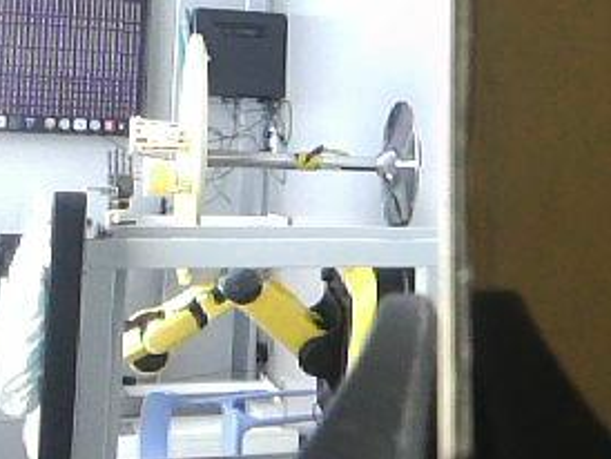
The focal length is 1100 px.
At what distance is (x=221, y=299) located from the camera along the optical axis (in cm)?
325.7

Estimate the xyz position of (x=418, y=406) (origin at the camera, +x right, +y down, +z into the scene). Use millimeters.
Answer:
(9, 15, 94)

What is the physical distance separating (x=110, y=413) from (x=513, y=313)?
67.21 inches

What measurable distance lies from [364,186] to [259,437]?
0.905 meters

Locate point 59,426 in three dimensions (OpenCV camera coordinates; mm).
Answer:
(-347, 277, 1703)

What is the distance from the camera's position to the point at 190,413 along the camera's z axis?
418.2 centimetres

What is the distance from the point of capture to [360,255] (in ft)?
6.371

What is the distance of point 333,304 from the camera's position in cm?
326.8

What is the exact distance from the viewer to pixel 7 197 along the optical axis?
4.770 meters

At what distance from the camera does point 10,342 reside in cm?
192.4

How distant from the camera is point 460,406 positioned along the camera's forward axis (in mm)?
94

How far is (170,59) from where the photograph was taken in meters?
4.818

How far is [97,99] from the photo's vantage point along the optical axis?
478.1 cm

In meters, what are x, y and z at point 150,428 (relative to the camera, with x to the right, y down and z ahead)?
(-0.508, 0.659, 3.946)
